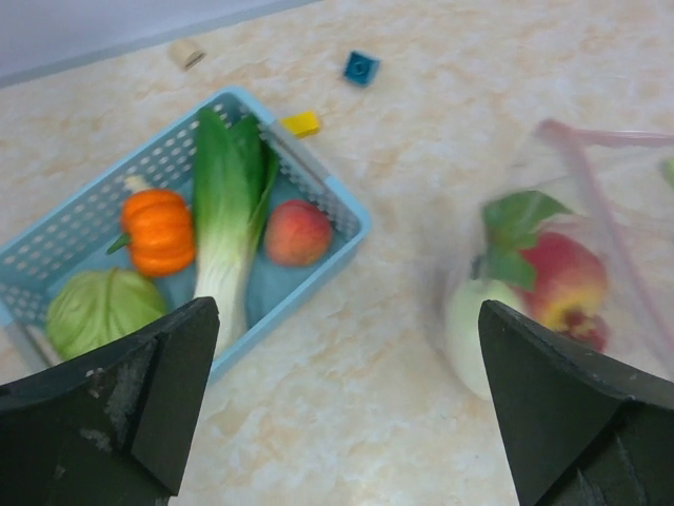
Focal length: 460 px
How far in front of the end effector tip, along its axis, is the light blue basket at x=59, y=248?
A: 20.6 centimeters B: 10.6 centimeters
A
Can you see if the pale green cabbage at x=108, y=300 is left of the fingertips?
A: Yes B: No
A
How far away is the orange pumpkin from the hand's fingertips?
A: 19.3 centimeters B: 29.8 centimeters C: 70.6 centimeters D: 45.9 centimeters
B
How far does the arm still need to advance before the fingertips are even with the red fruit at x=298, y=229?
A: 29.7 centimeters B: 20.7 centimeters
B
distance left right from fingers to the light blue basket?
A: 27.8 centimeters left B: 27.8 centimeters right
A
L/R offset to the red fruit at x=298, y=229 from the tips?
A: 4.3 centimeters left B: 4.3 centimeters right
A
